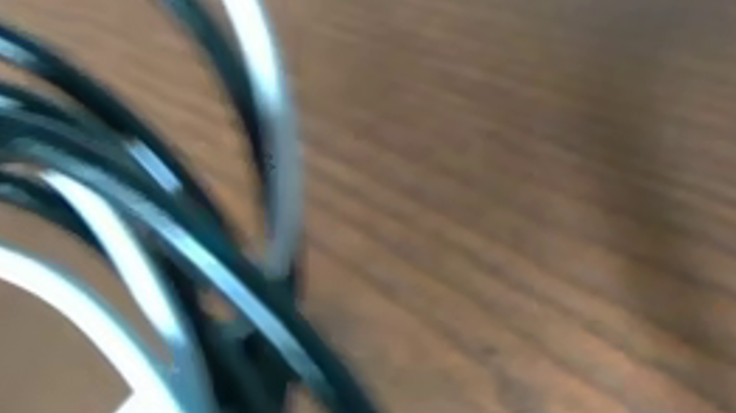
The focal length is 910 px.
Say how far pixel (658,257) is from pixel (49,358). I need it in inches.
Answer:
around 10.8 inches
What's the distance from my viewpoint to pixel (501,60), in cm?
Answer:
around 34.1 centimeters
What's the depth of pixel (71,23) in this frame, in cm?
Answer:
around 51.0 centimeters
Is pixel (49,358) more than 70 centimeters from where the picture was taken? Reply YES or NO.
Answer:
NO
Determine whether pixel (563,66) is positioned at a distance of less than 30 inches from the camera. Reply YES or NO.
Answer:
YES
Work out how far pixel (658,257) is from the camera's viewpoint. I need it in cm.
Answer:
around 27.9 centimeters
